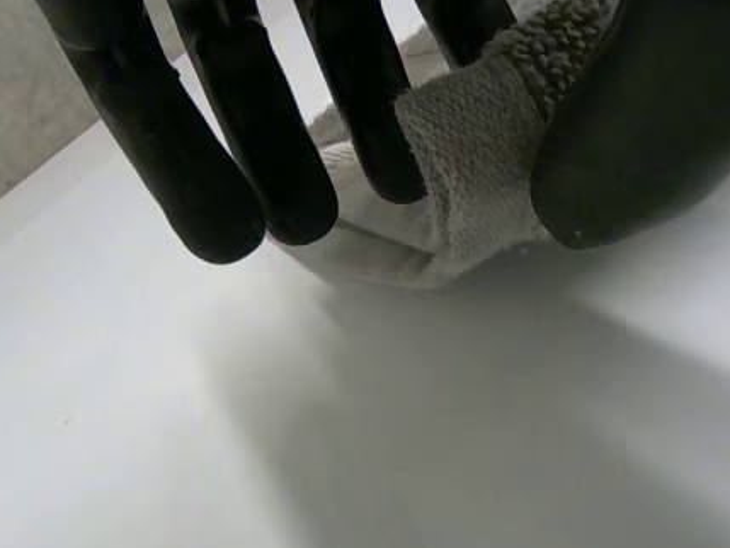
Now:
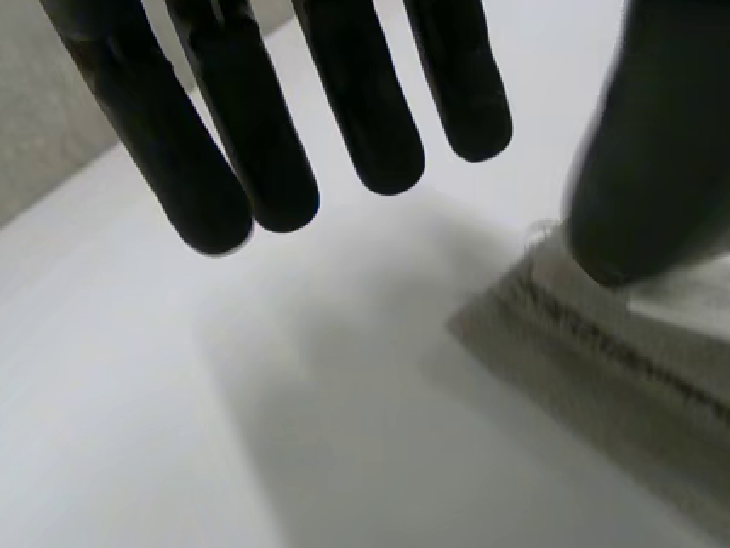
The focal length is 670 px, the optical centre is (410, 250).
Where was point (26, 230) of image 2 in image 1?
out of view
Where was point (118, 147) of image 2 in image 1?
[44, 165]
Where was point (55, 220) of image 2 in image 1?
out of view
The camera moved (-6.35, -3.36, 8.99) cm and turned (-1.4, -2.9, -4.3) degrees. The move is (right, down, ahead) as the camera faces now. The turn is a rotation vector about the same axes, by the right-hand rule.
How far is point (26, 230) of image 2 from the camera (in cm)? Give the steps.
Same point in image 1: out of view, so can't triangulate
Depth by eye: about 47.7 cm
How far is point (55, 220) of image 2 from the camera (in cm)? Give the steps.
Same point in image 1: out of view, so can't triangulate
Depth by eye: about 45.9 cm
